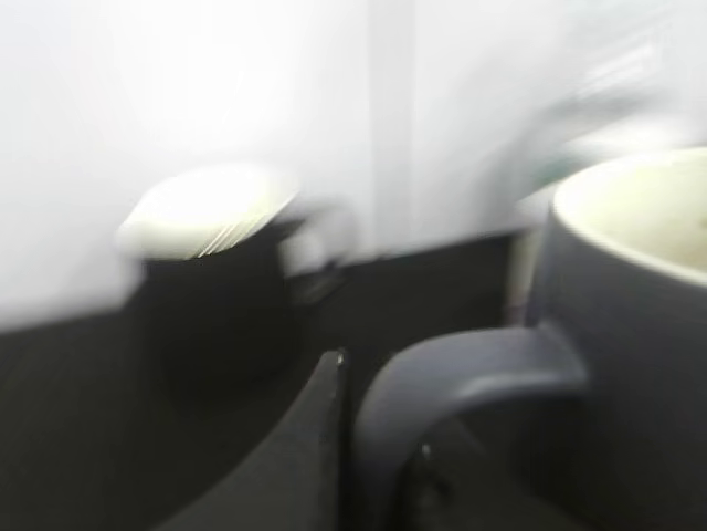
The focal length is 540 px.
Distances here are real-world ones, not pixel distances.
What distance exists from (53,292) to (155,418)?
139mm

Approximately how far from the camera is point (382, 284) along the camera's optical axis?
1.259ft

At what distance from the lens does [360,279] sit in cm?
39.2

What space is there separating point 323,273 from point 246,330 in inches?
4.81

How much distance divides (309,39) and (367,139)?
75 millimetres

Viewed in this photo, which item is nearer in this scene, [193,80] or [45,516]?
[45,516]

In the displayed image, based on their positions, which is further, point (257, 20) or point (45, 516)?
point (257, 20)

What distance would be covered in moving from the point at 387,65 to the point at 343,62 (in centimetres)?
3.0

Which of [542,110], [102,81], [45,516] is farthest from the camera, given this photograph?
[542,110]

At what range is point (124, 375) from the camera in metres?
0.314

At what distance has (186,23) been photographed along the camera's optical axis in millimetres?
319

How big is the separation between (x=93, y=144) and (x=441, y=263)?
0.247m

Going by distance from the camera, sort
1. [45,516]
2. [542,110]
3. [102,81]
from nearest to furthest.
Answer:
[45,516], [102,81], [542,110]

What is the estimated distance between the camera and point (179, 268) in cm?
26.6

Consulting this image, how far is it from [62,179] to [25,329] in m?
0.109

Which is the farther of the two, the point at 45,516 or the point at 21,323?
the point at 21,323

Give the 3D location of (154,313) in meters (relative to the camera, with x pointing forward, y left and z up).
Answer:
(0.277, 0.101, -0.034)

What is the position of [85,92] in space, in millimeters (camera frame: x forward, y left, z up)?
(320, 156, 90)

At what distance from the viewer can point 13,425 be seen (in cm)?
28.5

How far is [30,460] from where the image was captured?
0.859ft

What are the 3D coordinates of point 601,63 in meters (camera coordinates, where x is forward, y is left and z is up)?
(0.401, -0.181, 0.134)

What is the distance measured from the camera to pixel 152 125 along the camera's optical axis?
0.335 metres

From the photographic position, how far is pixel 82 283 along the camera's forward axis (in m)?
0.364
